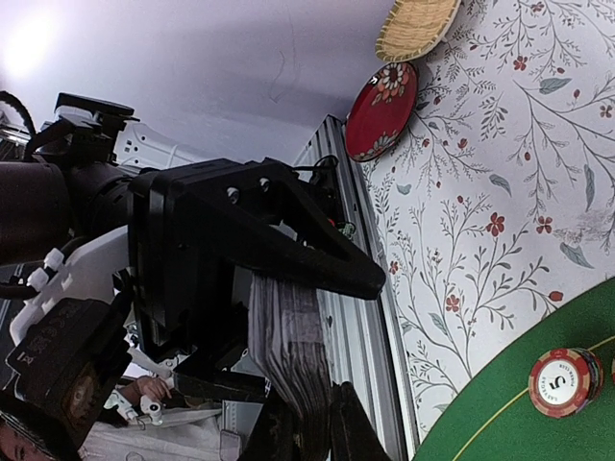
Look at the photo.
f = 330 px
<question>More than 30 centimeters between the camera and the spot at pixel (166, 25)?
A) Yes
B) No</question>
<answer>A</answer>
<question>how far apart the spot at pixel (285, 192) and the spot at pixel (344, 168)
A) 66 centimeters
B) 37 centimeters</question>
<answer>B</answer>
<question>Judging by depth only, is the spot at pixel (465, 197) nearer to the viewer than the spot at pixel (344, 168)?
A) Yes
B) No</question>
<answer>A</answer>
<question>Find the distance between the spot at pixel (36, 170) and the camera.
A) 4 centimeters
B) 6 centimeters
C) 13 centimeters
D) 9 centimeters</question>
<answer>C</answer>
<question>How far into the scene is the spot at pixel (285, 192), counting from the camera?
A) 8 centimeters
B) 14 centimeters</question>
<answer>B</answer>
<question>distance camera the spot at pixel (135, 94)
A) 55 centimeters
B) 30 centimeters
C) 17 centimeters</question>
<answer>A</answer>
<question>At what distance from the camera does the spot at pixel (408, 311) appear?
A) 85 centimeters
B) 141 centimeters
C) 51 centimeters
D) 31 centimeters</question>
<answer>D</answer>
